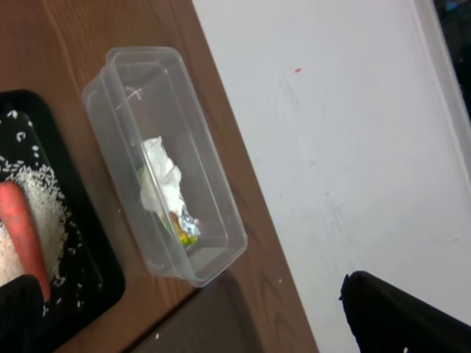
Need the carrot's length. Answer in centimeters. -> ~13.6 cm
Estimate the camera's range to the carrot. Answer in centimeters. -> ~33.4 cm
